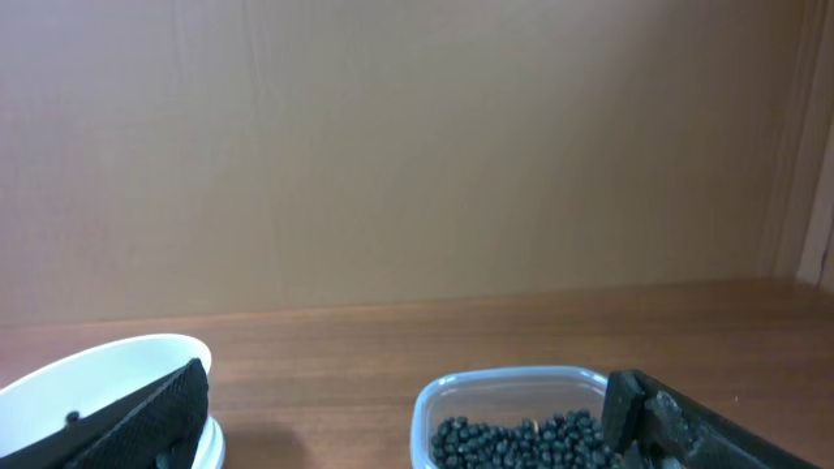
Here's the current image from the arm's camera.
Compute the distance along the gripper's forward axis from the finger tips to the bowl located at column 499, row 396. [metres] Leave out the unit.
0.192
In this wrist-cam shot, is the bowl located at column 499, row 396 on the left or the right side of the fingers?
right
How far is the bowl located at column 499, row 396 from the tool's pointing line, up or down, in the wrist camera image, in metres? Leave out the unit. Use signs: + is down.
0.199
